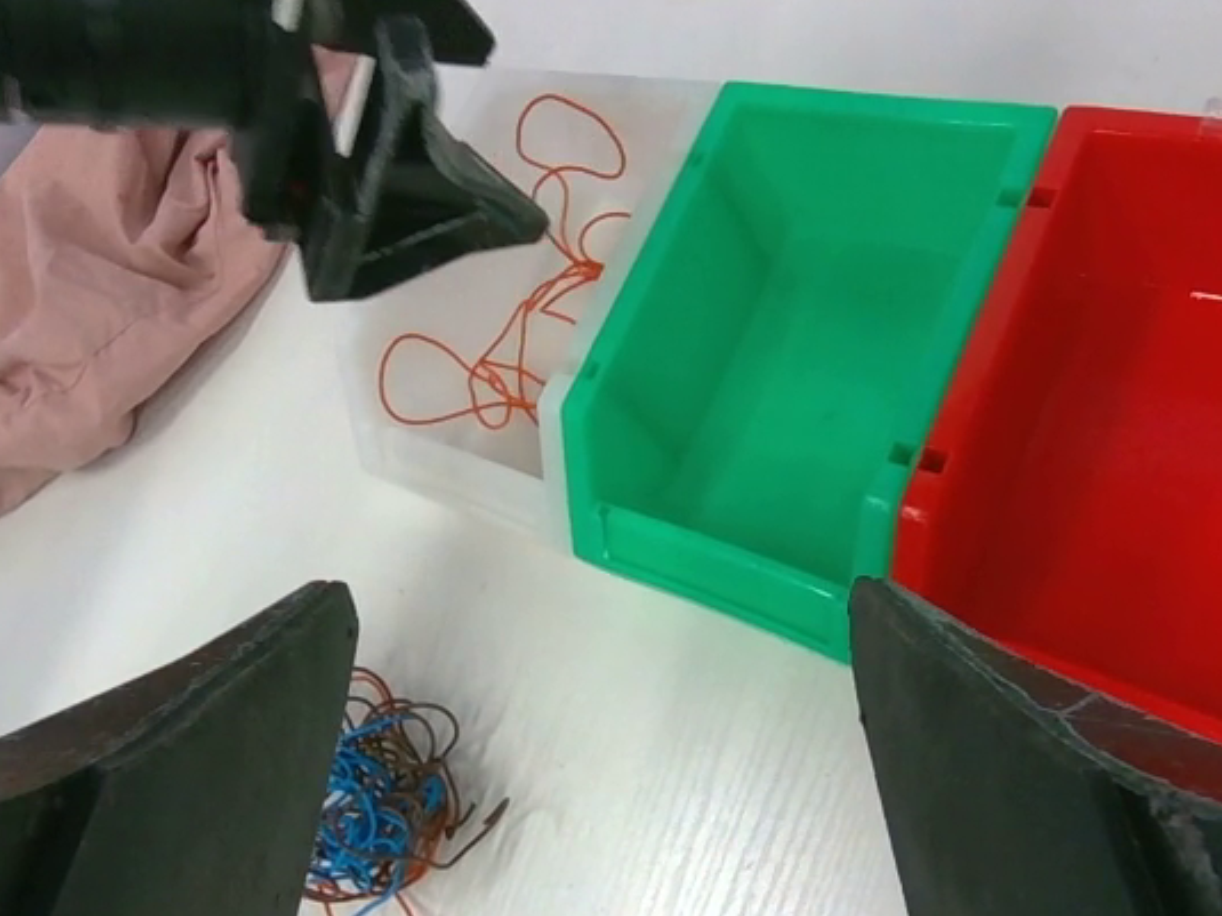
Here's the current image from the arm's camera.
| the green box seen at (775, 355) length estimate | 180 millimeters |
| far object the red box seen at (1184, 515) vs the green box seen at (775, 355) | The green box |
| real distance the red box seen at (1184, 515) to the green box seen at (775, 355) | 158 millimeters |
